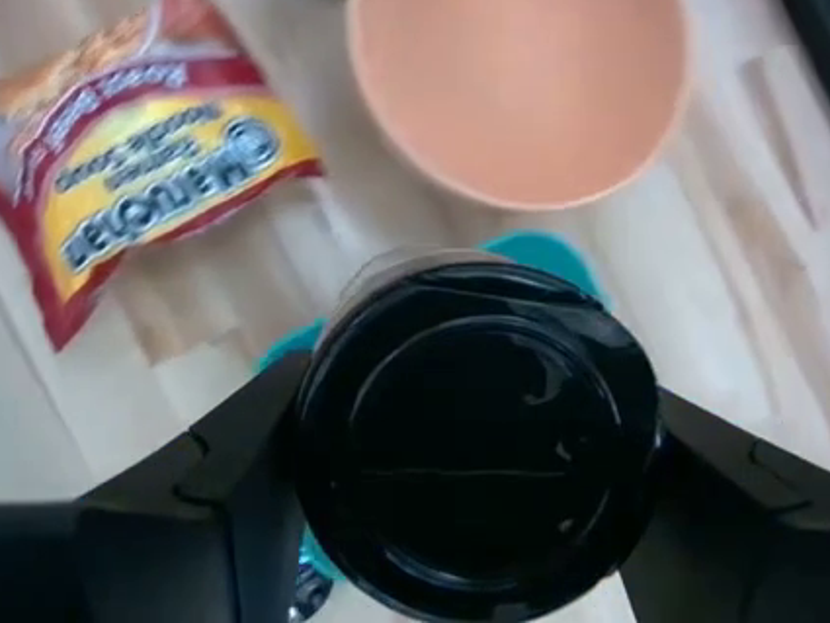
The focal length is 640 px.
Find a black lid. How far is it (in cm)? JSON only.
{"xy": [481, 430], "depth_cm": 7.5}
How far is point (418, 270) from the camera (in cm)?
7.8
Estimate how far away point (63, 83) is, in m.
0.248
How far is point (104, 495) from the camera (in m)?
0.060
